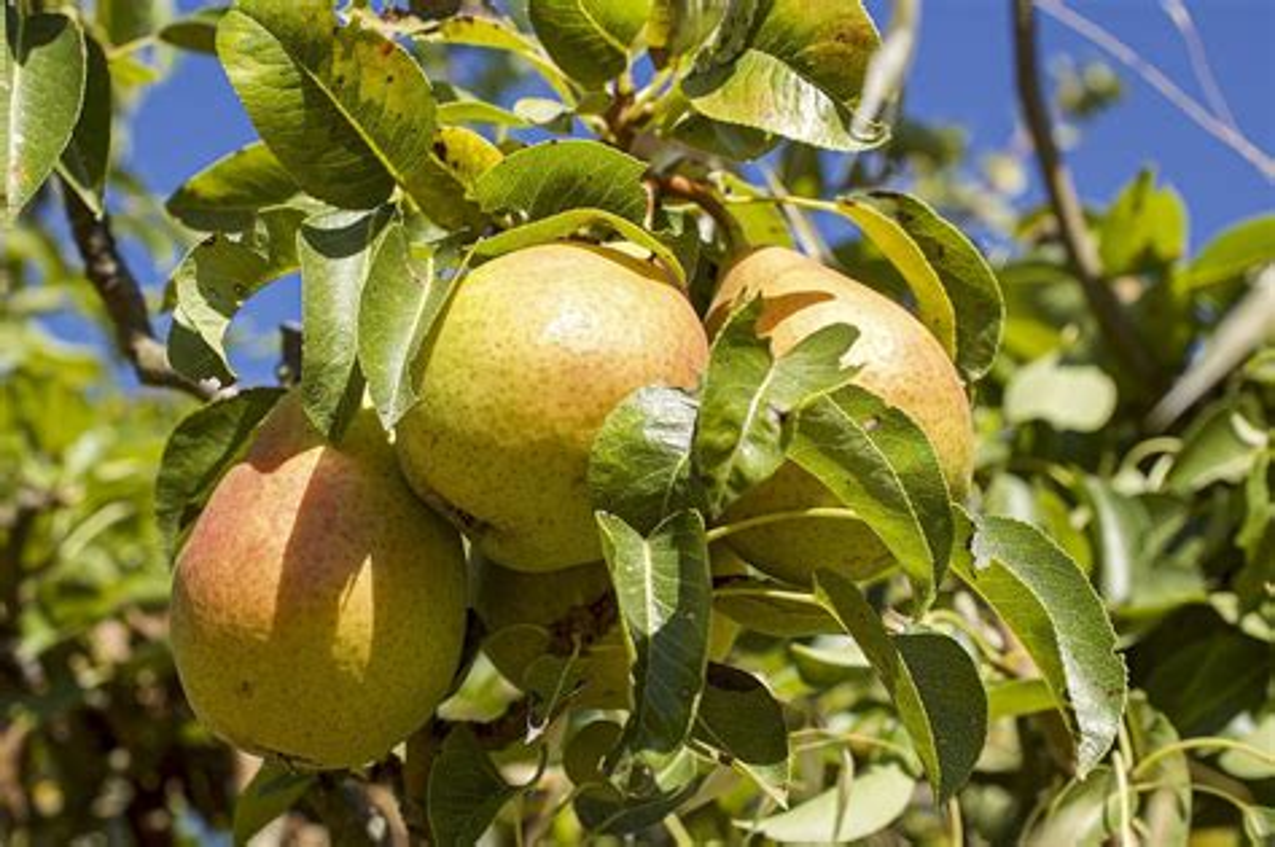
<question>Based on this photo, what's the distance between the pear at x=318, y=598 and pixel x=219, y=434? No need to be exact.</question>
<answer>About 10 cm.</answer>
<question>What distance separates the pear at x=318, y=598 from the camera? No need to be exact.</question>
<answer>About 71 cm.</answer>
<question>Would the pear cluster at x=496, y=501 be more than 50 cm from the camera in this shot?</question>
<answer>Yep.</answer>
